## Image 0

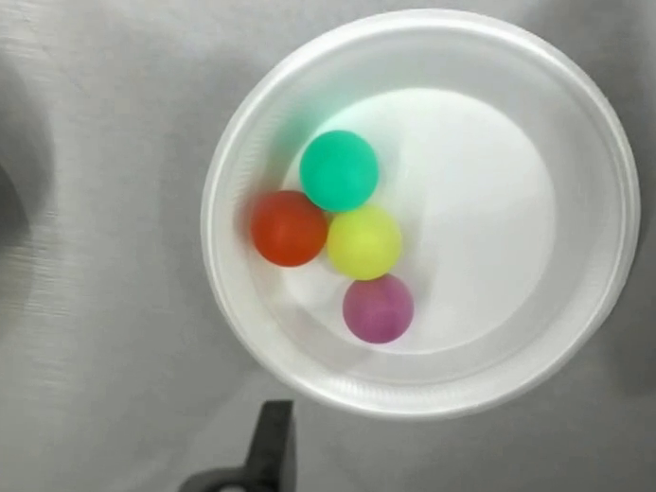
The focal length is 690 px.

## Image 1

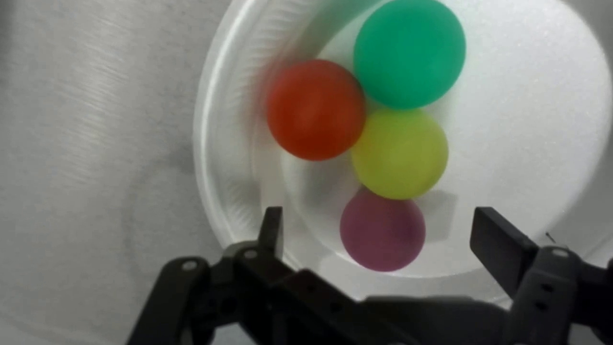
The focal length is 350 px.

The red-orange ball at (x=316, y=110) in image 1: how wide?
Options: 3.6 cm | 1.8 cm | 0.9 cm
3.6 cm
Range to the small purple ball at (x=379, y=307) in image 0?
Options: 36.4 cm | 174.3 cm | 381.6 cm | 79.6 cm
36.4 cm
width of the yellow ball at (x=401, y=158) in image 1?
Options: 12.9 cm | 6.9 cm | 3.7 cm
3.7 cm
